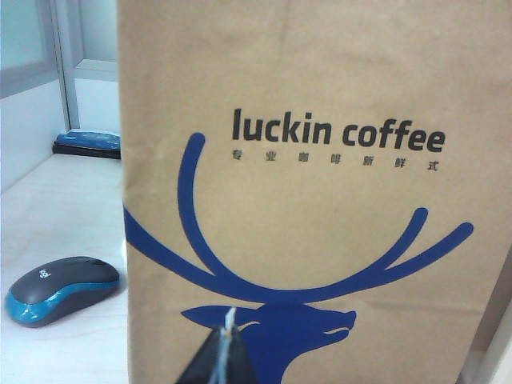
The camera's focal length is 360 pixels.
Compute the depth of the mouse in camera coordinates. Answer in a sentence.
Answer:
The camera is separated from the mouse by 0.317 m.
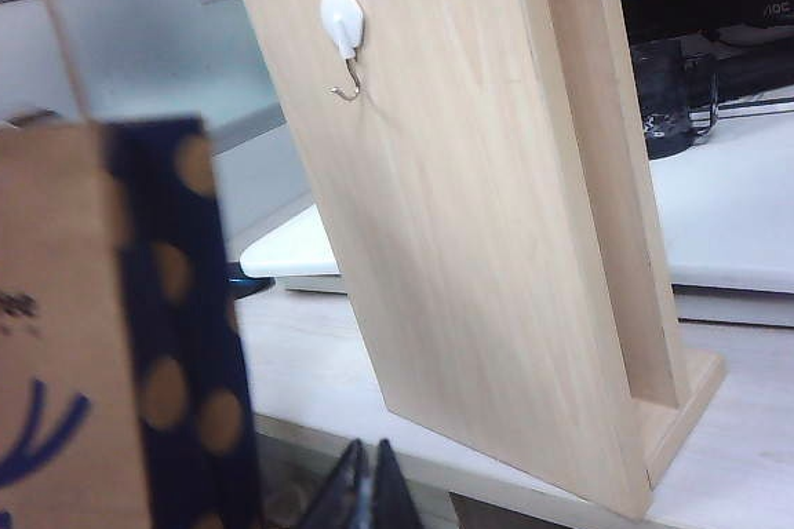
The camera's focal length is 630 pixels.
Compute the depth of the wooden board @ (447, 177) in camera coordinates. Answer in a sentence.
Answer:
The camera is separated from the wooden board @ (447, 177) by 0.315 m.
